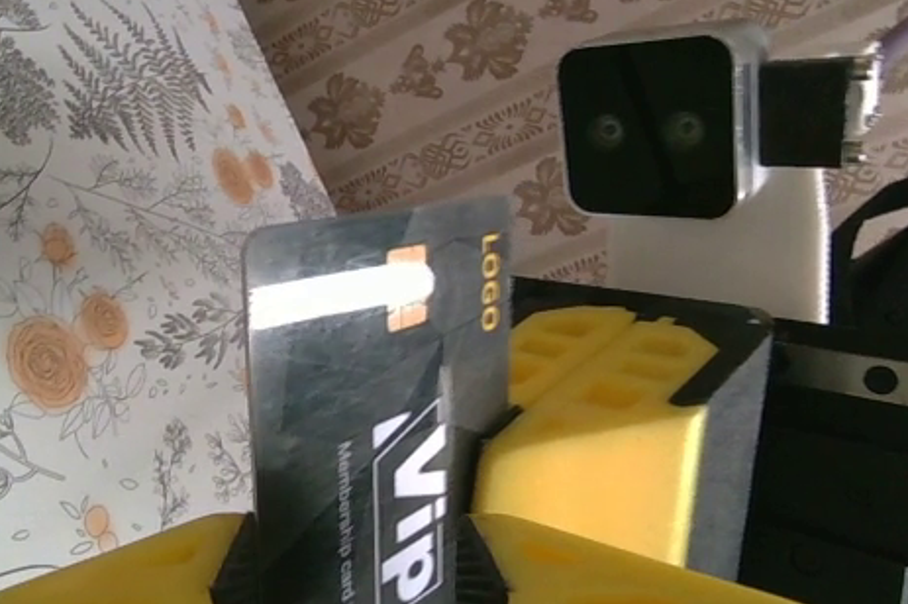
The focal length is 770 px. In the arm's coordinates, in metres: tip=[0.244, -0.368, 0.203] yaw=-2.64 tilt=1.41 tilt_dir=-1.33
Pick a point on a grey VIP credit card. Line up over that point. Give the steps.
Grey VIP credit card: pixel (375, 310)
Going straight down, the gripper lands at: (333, 557)
Offset right in the image ~ -0.013 m (measured parallel to the ground, though from here the point appears right of the landing spot)
Offset up in the image ~ 0.023 m
Image right, in the arm's axes = (cos(yaw), sin(yaw)) = (cos(-2.64), sin(-2.64)) = (-0.877, -0.481)
Image up, in the arm's axes = (-sin(yaw), cos(yaw)) = (0.481, -0.877)
Move = offset right * image right + offset up * image up = -0.013 * (-0.877, -0.481) + 0.023 * (0.481, -0.877) = (0.022, -0.014) m
Target = tip + move = (0.244, -0.368) + (0.022, -0.014) = (0.266, -0.382) m
Length of the move = sqrt(0.022**2 + (-0.014)**2) = 0.026 m
Lined up before the move (within 0.02 m)? 0.026 >= 0.02, so no
